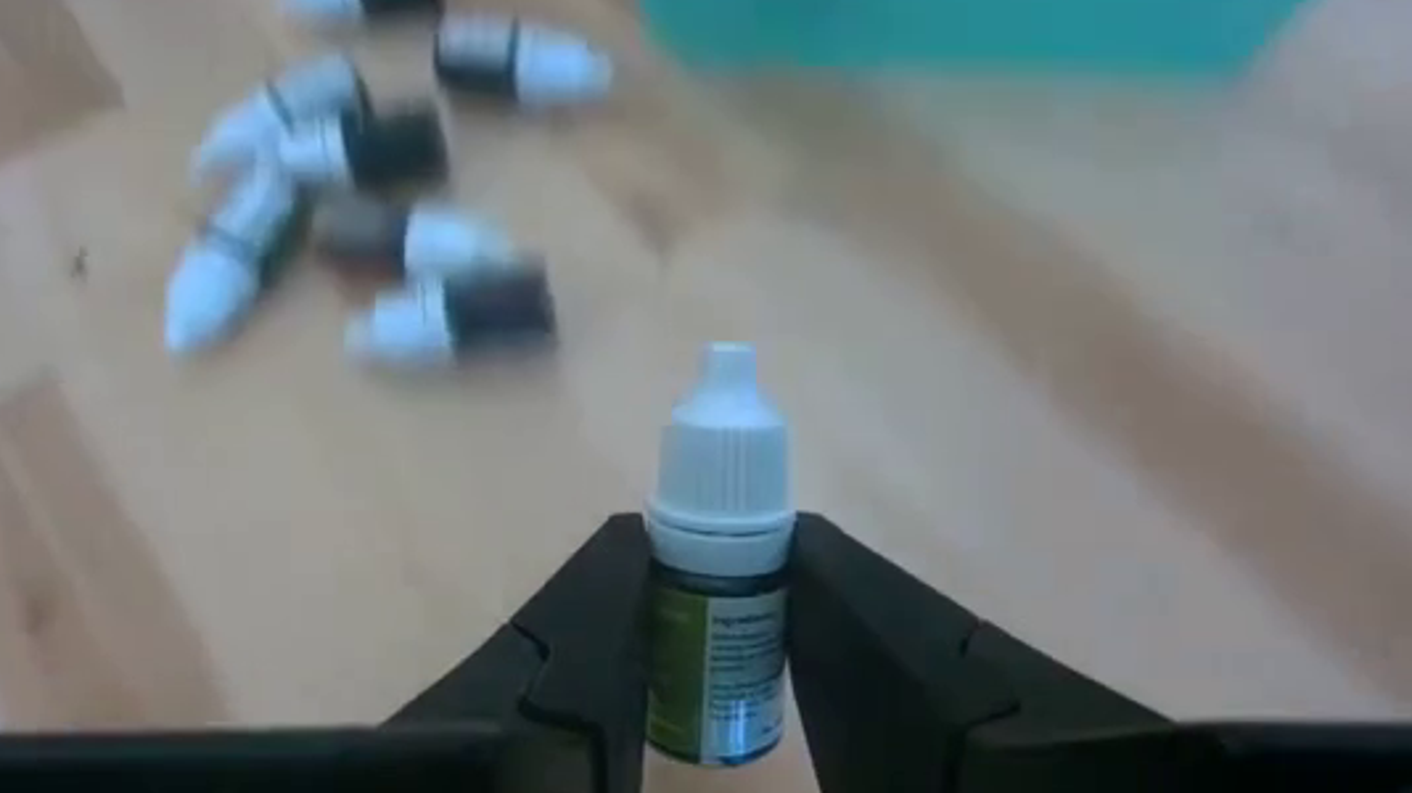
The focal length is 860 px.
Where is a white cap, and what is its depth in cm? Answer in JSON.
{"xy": [720, 511], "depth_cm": 9.4}
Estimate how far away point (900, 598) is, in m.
0.080
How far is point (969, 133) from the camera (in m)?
0.230
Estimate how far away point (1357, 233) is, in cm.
21.0
